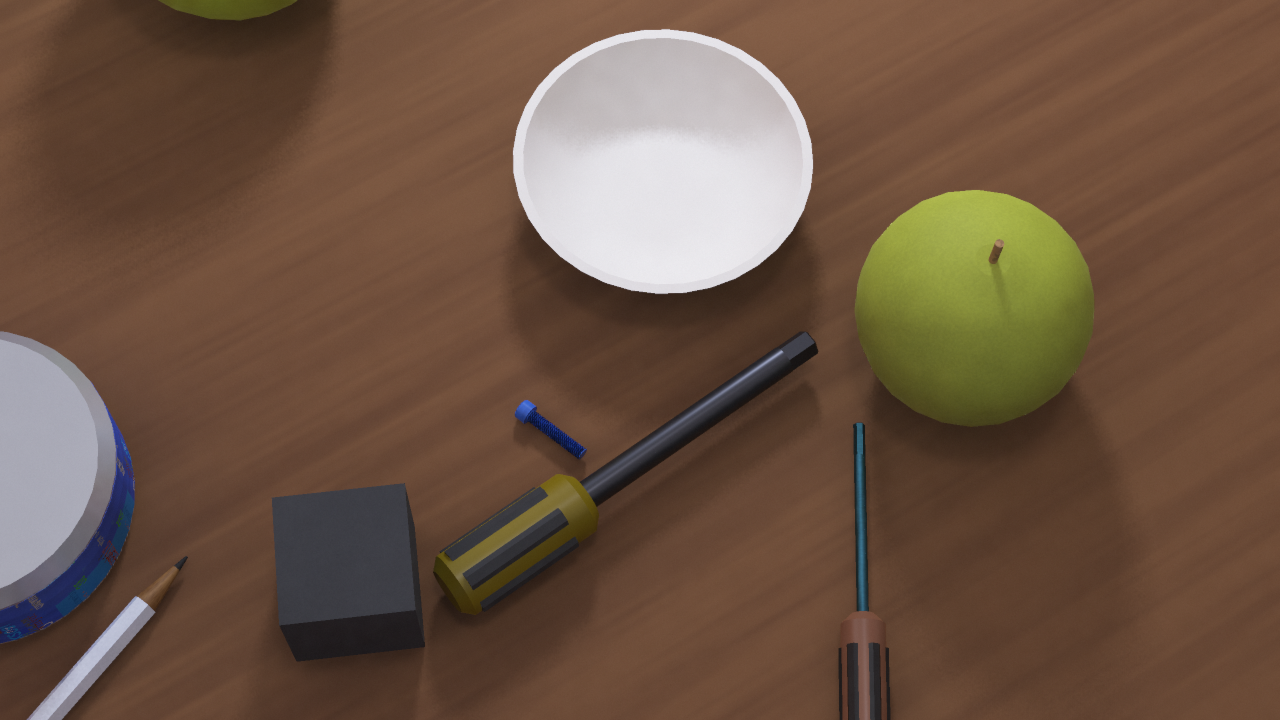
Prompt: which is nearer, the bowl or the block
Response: The block

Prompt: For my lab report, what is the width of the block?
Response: 3.7 cm

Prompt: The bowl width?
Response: 8.9 cm

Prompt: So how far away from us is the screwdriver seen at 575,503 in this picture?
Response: 58.9 cm

